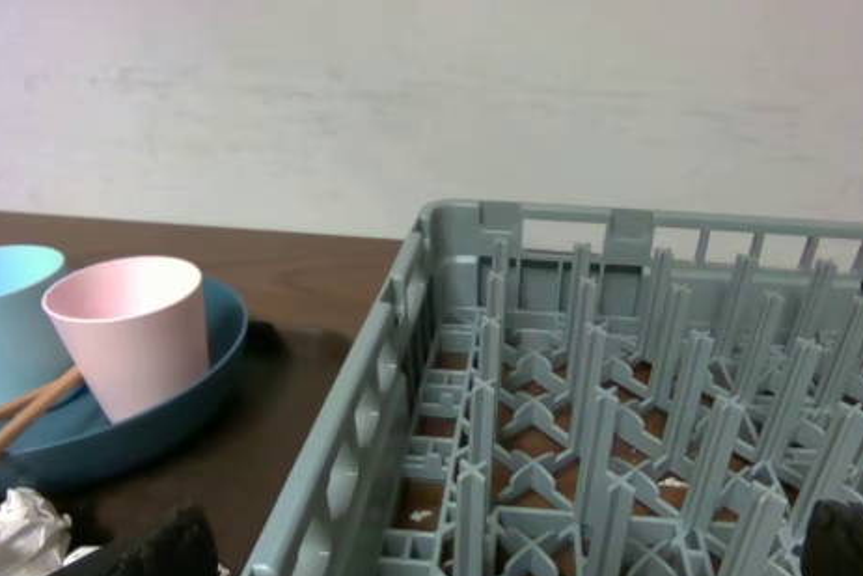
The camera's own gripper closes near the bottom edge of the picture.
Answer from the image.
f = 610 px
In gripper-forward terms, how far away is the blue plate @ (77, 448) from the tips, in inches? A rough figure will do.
6 inches

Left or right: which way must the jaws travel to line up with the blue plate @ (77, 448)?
left

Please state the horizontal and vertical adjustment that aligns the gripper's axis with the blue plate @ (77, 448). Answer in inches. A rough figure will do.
left by 8 inches, down by 4 inches

